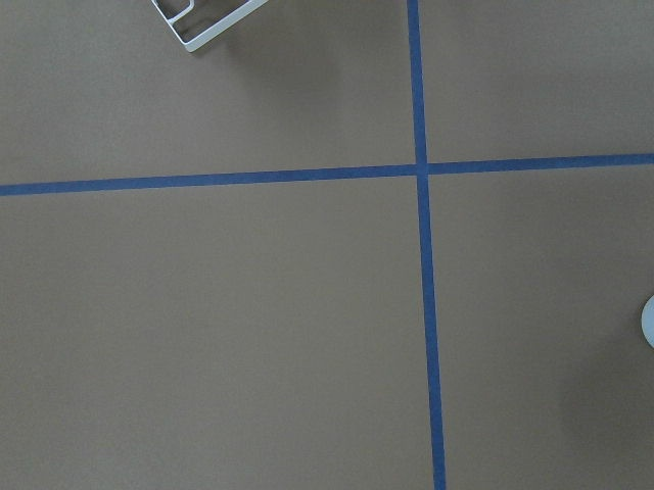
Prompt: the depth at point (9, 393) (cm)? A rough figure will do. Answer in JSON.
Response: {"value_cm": 42}

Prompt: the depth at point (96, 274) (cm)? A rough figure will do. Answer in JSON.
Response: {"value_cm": 42}

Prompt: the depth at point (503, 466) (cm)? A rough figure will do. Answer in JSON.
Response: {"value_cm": 40}

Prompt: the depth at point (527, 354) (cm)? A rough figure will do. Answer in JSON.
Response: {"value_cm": 40}

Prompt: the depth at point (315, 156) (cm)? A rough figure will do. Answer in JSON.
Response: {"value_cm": 42}

